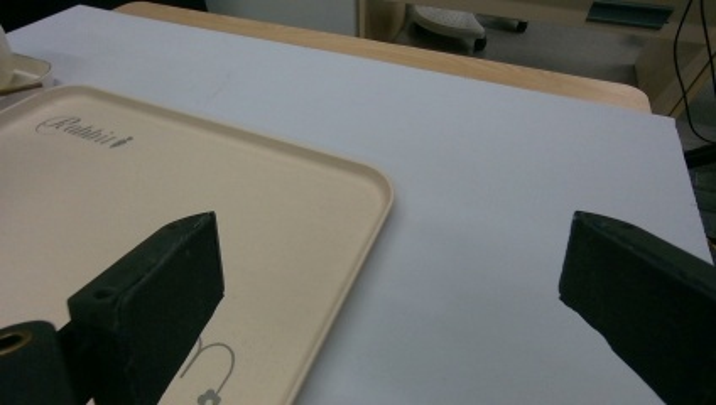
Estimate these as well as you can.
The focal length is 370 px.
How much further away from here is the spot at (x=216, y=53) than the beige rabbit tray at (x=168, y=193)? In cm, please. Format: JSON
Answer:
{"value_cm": 16.6}
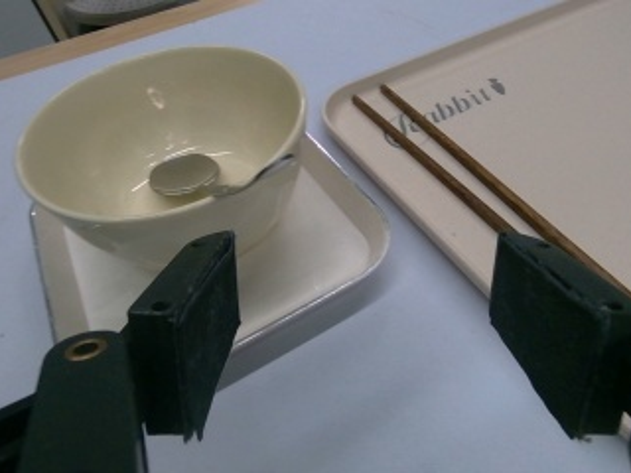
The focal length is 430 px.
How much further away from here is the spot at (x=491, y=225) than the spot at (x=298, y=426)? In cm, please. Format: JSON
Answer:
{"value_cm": 5.0}
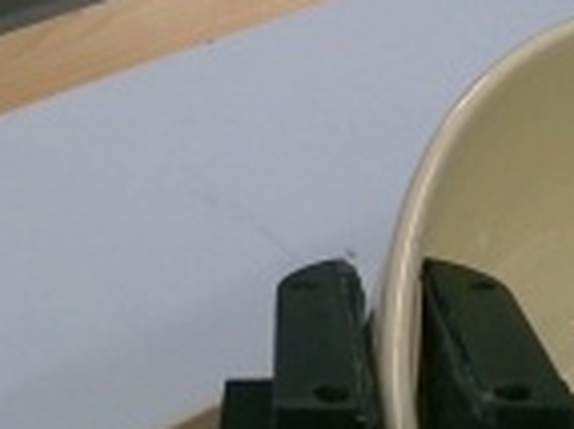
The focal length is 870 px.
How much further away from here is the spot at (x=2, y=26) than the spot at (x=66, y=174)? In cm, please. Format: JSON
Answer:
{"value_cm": 120.1}
